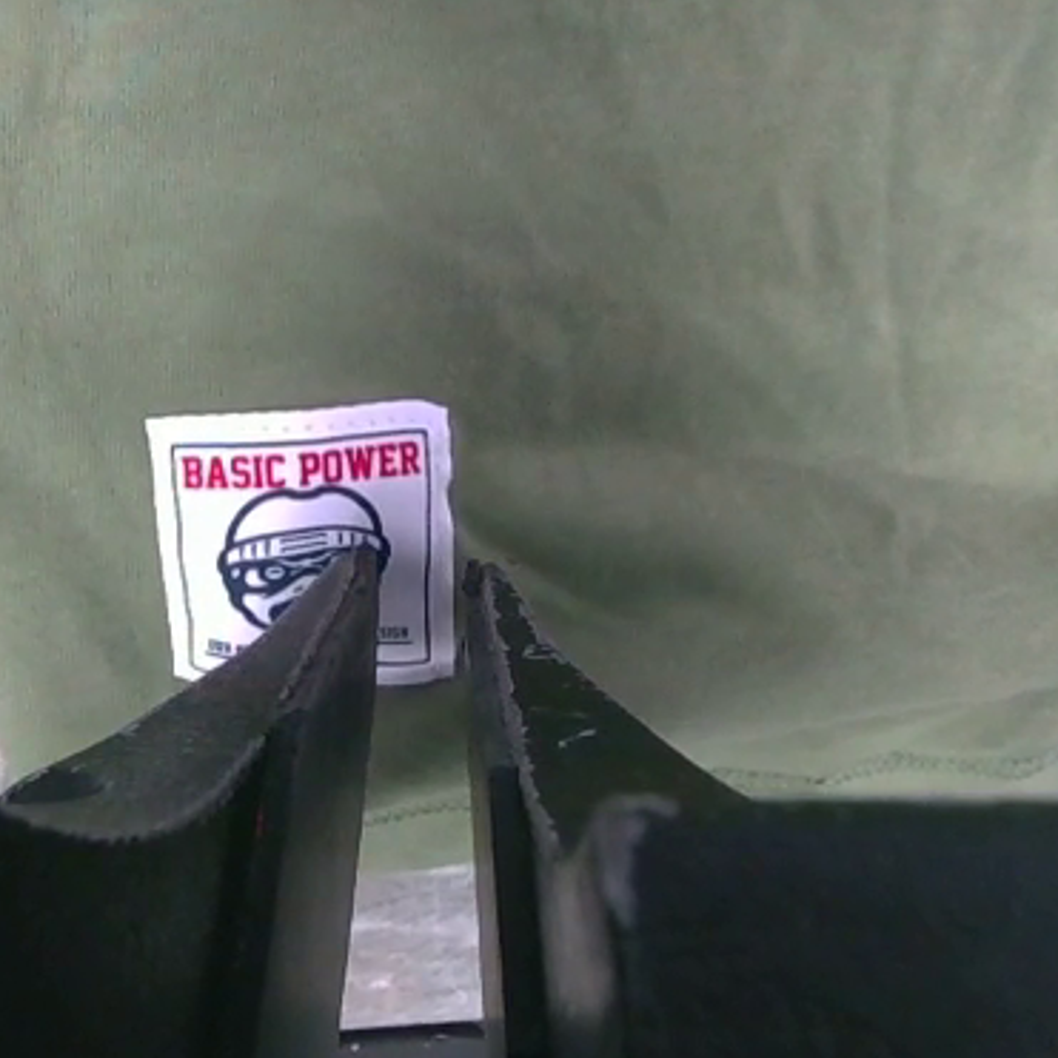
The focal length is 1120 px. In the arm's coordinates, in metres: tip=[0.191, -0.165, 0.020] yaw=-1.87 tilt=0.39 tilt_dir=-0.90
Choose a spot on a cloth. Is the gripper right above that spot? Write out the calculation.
Cloth: at (845, 163)
Where the gripper would land: (412, 558)
Gap right in the picture ≈ 0.058 m
Gap up in the picture ≈ 0.050 m
Picture right, in the arm's axes = (cos(yaw), sin(yaw)) = (cos(-1.87), sin(-1.87)) = (-0.295, -0.956)
Picture up, in the arm's axes = (-sin(yaw), cos(yaw)) = (0.956, -0.295)
Move = gap right · picture right + gap up · picture up = 0.058 · (-0.295, -0.956) + 0.050 · (0.956, -0.295) = (0.031, -0.070) m
Goal = tip + move = (0.191, -0.165) + (0.031, -0.070) = (0.222, -0.235) m
Distance to move = √(0.031² + (-0.070)²) = 0.077 m
Lined up (within 0.02 m)? 0.077 ≥ 0.02, so no
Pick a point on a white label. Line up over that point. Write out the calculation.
White label: at (269, 497)
Where the gripper would land: (412, 558)
Gap right in the picture ≈ -0.019 m
Gap up in the picture ≈ 0.013 m
Picture right, in the arm's axes = (cos(yaw), sin(yaw)) = (cos(-1.87), sin(-1.87)) = (-0.295, -0.956)
Picture up, in the arm's axes = (-sin(yaw), cos(yaw)) = (0.956, -0.295)
Move = gap right · picture right + gap up · picture up = -0.019 · (-0.295, -0.956) + 0.013 · (0.956, -0.295) = (0.018, 0.014) m
Goal = tip + move = (0.191, -0.165) + (0.018, 0.014) = (0.209, -0.151) m
Distance to move = √(0.018² + 0.014²) = 0.023 m
Already lined up (within 0.02 m)? 0.023 ≥ 0.02, so no
